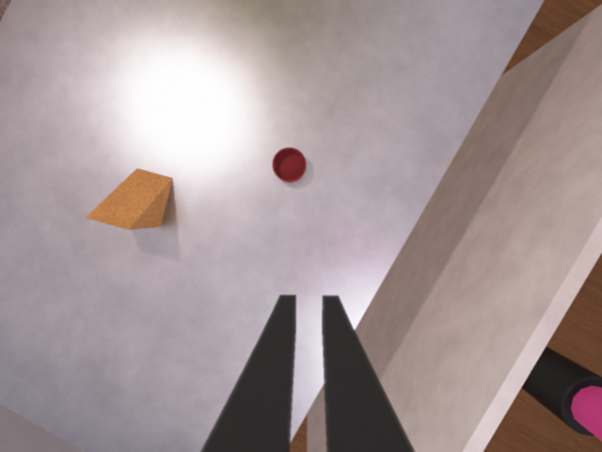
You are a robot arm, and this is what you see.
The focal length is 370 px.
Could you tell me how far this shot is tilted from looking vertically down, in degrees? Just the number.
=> 2
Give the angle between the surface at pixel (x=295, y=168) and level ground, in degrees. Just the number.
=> 0
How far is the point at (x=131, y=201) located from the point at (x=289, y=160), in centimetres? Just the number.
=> 23
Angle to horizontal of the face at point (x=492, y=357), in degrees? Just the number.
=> 90
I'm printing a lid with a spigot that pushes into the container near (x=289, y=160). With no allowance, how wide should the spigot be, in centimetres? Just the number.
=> 5
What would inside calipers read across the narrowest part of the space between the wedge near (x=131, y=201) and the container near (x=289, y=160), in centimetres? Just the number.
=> 16
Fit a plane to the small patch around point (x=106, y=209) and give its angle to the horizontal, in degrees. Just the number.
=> 53
